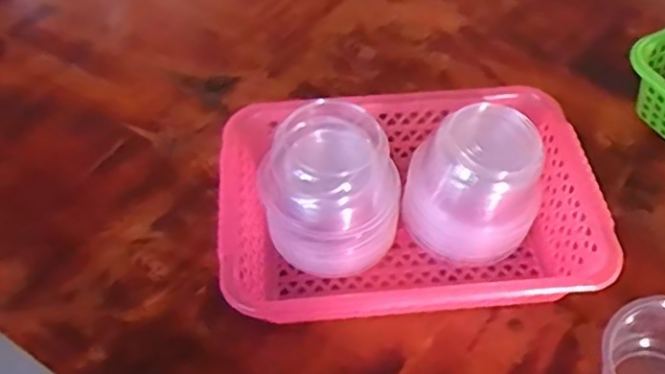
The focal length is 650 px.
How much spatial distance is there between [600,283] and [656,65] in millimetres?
287

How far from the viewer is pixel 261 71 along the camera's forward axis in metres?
0.754

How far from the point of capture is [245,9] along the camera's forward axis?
83.4 centimetres

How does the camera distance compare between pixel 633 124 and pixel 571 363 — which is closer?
pixel 571 363

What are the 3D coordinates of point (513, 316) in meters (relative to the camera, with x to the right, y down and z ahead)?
(0.153, 0.110, 0.547)

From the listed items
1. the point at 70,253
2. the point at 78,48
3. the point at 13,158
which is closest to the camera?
the point at 70,253

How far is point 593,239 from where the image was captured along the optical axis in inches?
20.46

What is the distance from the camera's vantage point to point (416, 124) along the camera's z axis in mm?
620

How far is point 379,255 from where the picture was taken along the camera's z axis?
0.573 metres

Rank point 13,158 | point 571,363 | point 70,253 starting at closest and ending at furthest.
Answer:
point 571,363
point 70,253
point 13,158

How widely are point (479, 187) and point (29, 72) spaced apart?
543 millimetres

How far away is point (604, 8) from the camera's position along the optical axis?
2.649 ft

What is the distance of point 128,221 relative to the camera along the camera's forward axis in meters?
0.626

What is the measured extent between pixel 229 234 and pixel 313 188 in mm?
76

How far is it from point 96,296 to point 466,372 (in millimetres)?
325

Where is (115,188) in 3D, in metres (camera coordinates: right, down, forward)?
(-0.218, 0.001, 0.649)

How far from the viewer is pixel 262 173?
563 mm

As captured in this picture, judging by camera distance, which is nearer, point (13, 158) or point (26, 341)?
point (26, 341)

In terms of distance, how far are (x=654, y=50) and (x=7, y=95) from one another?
705 mm

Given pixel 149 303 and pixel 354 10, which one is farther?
pixel 354 10

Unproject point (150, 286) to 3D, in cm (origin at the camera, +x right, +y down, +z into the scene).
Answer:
(-16.2, 8.8, 57.6)

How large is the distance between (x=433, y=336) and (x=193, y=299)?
0.209 meters

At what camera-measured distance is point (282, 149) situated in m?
0.553
